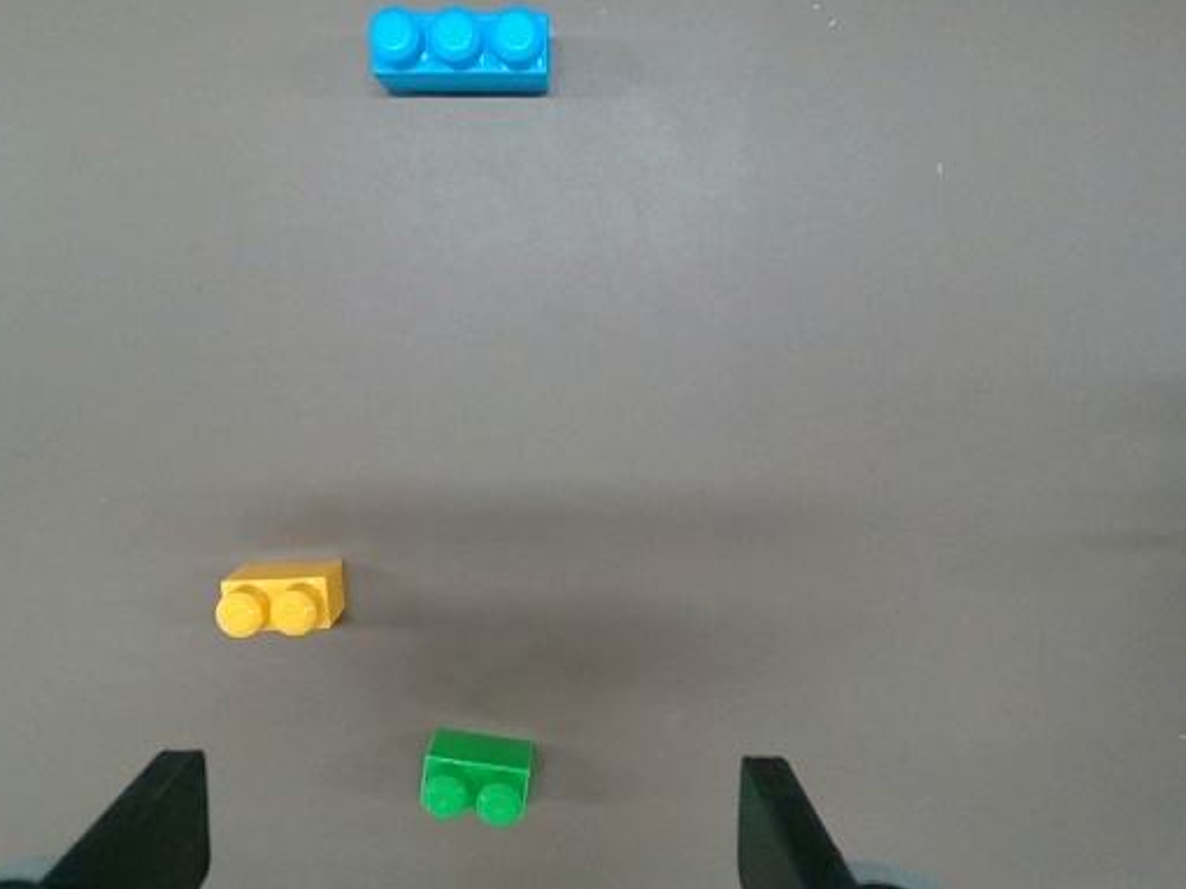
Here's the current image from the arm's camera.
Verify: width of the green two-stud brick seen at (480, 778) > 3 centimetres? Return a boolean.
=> True
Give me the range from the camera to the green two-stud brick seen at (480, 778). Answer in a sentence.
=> From the viewpoint of this photo, the green two-stud brick seen at (480, 778) is 52.7 centimetres away.
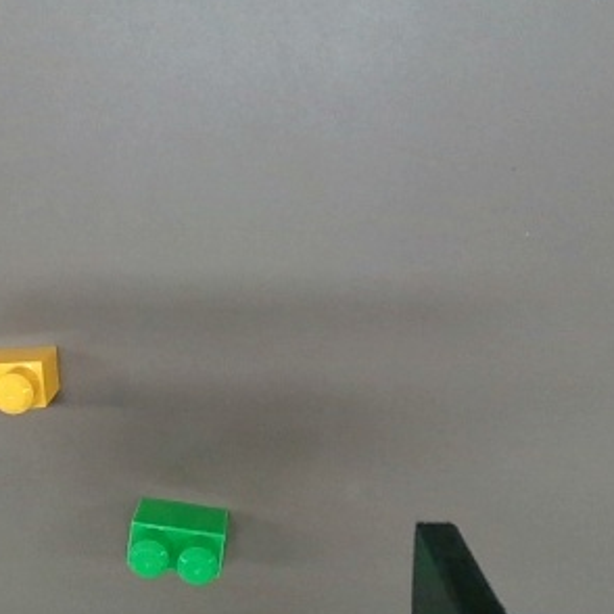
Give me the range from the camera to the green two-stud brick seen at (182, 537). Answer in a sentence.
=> From the viewpoint of this photo, the green two-stud brick seen at (182, 537) is 52.8 centimetres away.
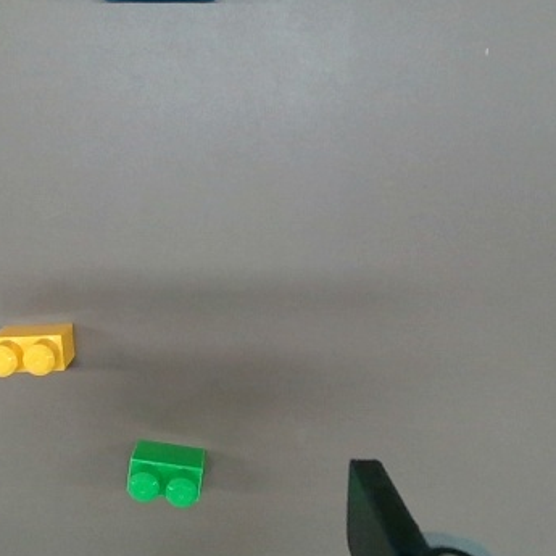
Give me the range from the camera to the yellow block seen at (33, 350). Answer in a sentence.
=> From the viewpoint of this photo, the yellow block seen at (33, 350) is 50.2 centimetres away.
